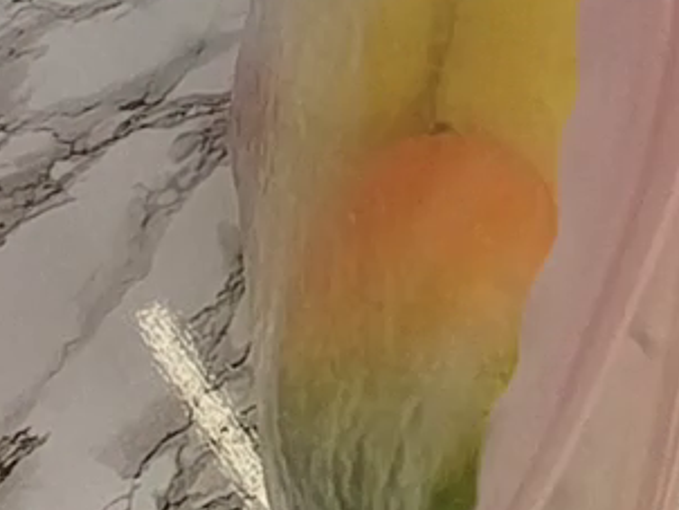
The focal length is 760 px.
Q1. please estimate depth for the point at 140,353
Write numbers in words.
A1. Thirty-five centimetres

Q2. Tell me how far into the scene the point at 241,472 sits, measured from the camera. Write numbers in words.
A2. Thirty-three centimetres

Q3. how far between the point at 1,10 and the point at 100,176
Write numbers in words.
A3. Fourteen centimetres

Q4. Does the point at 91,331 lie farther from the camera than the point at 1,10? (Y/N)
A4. N

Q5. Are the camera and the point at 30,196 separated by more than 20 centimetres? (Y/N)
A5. Y

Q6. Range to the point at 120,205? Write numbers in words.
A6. Thirty-seven centimetres

